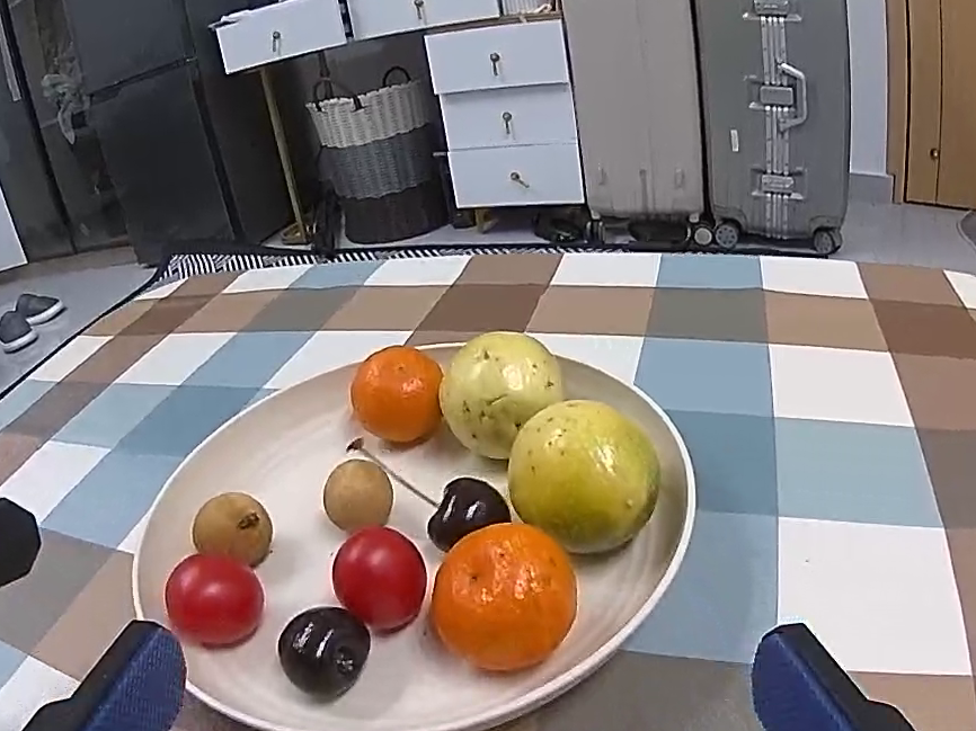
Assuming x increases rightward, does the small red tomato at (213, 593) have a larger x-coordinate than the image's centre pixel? no
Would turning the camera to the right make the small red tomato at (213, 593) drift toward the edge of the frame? yes
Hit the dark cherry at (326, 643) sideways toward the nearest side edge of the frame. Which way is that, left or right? left
